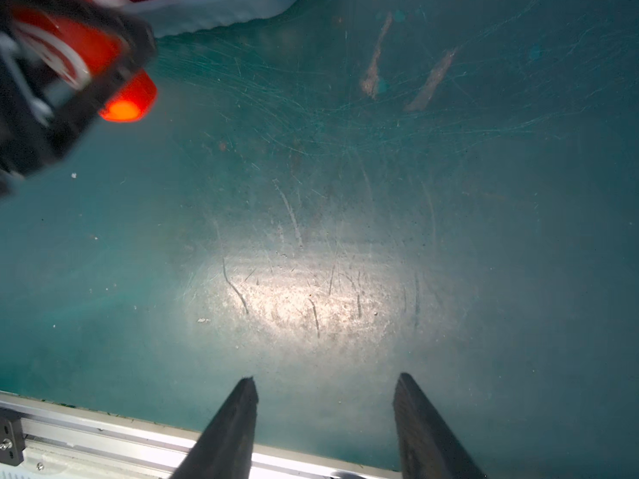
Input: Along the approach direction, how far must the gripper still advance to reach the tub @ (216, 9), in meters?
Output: 0.177
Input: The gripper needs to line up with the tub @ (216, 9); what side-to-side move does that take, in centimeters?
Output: left 7.3
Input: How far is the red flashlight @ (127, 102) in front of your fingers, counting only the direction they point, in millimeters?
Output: 107
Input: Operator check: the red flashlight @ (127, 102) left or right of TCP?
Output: left
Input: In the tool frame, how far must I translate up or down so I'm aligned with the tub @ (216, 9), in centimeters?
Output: up 12.9
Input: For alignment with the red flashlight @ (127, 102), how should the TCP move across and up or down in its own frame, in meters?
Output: left 0.107 / up 0.079
